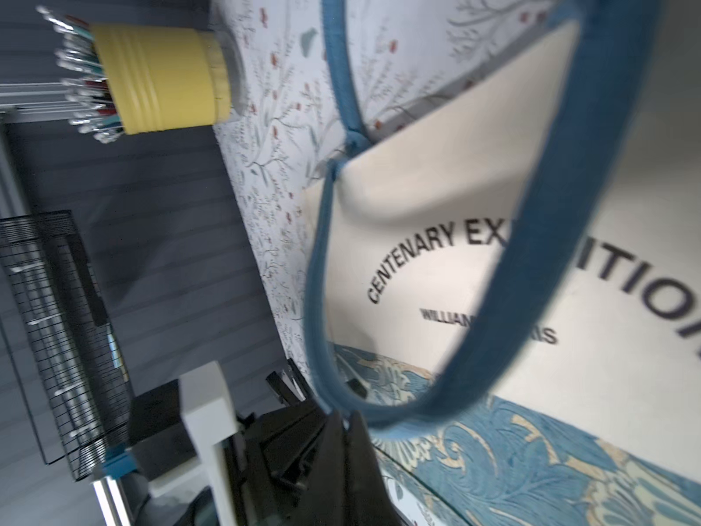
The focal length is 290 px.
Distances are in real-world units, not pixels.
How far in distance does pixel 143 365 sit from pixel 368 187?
619mm

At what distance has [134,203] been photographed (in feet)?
1.98

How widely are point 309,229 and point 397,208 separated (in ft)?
0.53

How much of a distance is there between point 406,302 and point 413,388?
0.07m

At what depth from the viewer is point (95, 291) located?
454 mm

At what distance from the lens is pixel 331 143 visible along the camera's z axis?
0.854ft

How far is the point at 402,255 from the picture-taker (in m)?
0.21

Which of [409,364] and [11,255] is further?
[11,255]

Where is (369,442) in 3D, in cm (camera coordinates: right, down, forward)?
(0.5, 4.4, 7.8)

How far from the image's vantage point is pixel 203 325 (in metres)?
0.65

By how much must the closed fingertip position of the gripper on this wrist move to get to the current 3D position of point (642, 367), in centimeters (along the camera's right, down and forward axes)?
(10.8, -1.3, 1.4)

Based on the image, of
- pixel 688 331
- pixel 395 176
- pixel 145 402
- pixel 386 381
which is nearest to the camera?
pixel 688 331

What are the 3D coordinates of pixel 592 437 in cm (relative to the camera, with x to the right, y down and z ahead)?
(10.7, 7.2, 13.2)

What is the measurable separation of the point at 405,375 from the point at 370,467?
0.19 metres

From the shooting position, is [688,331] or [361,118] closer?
[688,331]

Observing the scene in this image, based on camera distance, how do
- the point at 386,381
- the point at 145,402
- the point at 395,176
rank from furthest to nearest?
1. the point at 386,381
2. the point at 395,176
3. the point at 145,402

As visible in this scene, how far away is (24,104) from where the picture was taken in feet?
1.68

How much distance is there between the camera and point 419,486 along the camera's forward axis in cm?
26.3

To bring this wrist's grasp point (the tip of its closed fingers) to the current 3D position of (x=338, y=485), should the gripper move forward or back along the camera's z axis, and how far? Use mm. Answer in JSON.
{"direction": "back", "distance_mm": 31}

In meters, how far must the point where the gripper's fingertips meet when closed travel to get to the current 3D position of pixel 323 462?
0.03

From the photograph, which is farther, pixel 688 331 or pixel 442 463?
pixel 442 463

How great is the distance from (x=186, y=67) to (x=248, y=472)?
15.77 inches

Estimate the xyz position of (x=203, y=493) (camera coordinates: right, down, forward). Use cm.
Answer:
(-8.9, 13.0, 18.0)

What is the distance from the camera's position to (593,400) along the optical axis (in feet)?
0.42

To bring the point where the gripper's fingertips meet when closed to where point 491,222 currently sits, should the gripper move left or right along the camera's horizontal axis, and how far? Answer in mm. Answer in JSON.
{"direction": "right", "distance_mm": 71}

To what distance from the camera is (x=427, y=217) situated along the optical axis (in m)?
0.18

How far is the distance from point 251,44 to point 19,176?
0.52m
